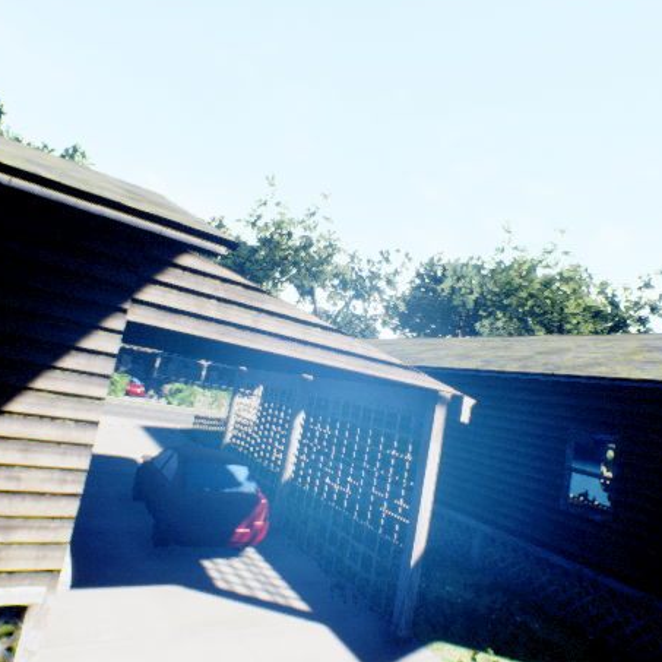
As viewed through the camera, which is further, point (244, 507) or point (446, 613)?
point (244, 507)

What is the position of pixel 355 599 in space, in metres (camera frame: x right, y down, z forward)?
(0.44, 4.55, 7.83)

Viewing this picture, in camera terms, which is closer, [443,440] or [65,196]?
[65,196]

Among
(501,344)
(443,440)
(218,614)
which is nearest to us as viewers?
(218,614)

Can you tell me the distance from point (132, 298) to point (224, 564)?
18.9ft

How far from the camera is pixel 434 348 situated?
52.7ft

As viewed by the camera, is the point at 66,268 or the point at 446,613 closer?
the point at 66,268

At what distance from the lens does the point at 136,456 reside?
16.6 m

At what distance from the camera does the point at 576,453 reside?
19.1 metres

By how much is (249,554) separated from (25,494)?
18.5ft

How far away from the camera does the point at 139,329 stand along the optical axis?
609 cm

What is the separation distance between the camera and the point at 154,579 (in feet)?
24.5

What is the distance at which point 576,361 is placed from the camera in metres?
9.52

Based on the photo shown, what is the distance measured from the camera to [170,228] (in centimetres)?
398

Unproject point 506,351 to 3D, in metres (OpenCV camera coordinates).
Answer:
(4.93, 0.60, 12.80)

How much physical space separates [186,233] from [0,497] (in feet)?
9.73

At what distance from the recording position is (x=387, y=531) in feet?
40.6

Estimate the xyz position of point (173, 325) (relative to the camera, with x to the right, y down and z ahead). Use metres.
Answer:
(-1.69, -0.05, 5.17)

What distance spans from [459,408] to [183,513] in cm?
515

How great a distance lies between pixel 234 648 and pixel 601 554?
21.5 ft

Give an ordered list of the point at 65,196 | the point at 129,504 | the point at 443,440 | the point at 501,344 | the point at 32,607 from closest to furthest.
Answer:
the point at 65,196 < the point at 32,607 < the point at 129,504 < the point at 443,440 < the point at 501,344

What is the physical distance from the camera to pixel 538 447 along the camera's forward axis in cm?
981

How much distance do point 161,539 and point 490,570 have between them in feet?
24.2
